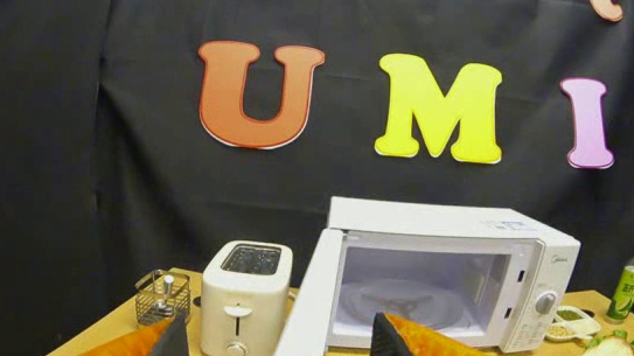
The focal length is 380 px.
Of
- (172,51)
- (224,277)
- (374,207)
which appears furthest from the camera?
(172,51)

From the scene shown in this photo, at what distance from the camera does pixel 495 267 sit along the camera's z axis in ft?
1.792

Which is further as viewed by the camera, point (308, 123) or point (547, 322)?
point (308, 123)

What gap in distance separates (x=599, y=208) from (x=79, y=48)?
57.71 inches

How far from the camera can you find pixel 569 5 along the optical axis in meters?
0.818

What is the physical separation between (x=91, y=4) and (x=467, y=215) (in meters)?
0.999

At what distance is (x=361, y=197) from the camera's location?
35.13 inches

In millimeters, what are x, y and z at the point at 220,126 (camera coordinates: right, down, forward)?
(-230, -138, 859)

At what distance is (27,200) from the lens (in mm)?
637

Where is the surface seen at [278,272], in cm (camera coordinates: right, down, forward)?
(-5.3, 15.3, 51.2)

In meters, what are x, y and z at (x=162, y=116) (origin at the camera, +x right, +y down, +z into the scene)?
(-0.373, -0.169, 0.840)

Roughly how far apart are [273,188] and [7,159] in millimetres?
619

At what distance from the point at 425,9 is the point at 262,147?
1.959 feet

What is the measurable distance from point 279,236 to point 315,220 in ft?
0.320

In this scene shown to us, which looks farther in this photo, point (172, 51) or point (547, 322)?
point (172, 51)

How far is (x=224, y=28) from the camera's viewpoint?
0.852 m

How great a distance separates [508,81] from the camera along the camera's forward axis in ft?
2.852

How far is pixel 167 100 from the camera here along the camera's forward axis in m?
0.840

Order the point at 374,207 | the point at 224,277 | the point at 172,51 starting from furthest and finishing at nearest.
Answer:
1. the point at 172,51
2. the point at 374,207
3. the point at 224,277

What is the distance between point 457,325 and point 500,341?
0.285ft

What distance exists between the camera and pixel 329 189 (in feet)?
2.907

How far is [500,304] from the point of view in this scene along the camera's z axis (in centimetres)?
51.1

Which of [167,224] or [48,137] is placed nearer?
[48,137]
